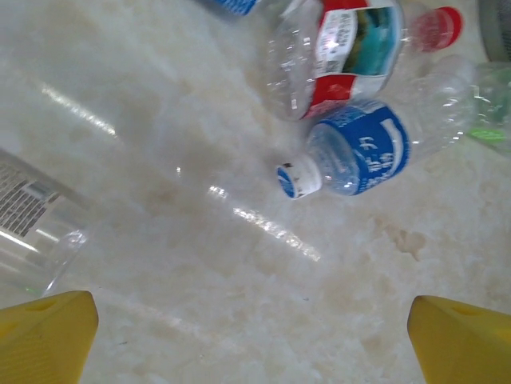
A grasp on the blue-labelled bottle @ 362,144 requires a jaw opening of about 60 mm.
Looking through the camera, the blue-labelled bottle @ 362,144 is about 212 mm away.
